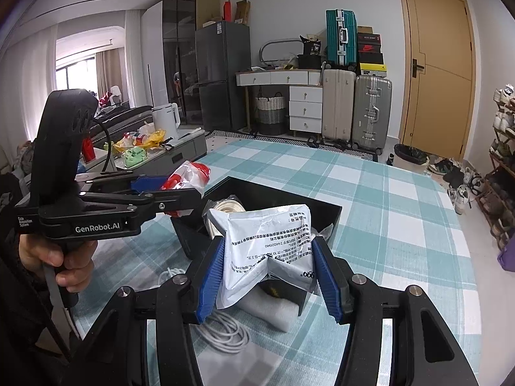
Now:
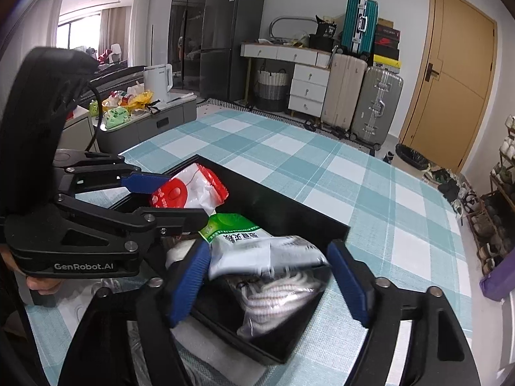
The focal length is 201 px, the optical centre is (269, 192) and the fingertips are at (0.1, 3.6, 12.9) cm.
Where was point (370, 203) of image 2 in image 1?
[366, 196]
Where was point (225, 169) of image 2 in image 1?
[245, 182]
